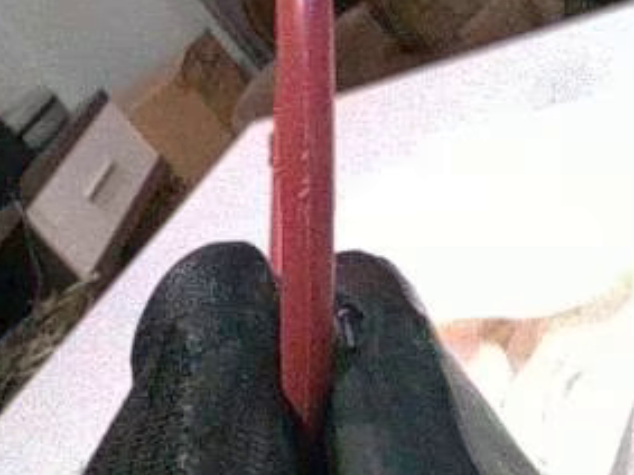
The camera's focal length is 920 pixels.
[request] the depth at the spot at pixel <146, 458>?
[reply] 6 cm or so.
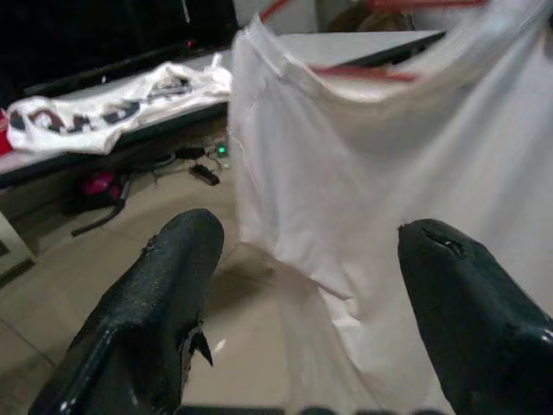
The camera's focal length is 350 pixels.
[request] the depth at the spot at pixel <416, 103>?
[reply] 26 cm or so.
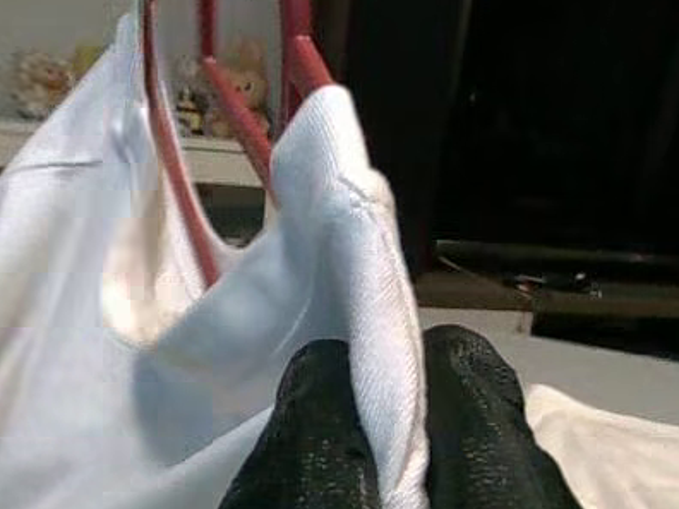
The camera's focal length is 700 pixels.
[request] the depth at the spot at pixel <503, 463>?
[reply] 6 cm or so.
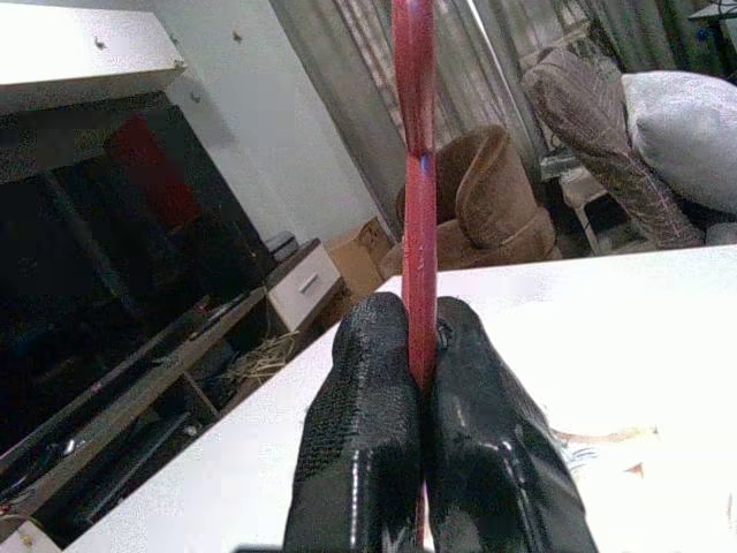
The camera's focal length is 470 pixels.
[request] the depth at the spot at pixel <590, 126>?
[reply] 78 cm or so.
